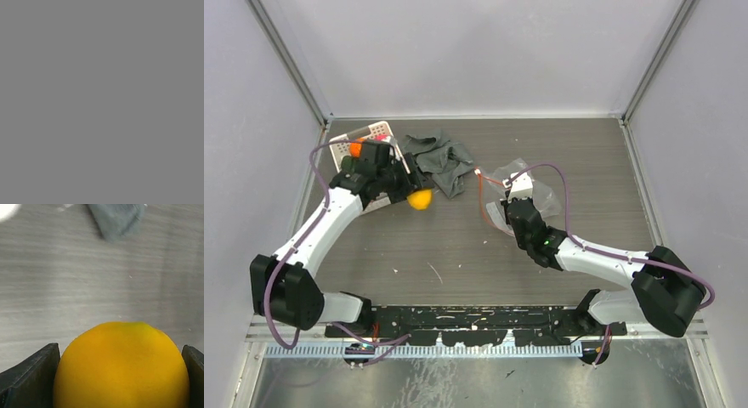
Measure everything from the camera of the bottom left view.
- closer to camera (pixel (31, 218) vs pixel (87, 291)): pixel (31, 218)
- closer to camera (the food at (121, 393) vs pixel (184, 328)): food at (121, 393)
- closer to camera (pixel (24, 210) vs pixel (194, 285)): pixel (24, 210)
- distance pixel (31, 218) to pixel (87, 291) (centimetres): 9.8
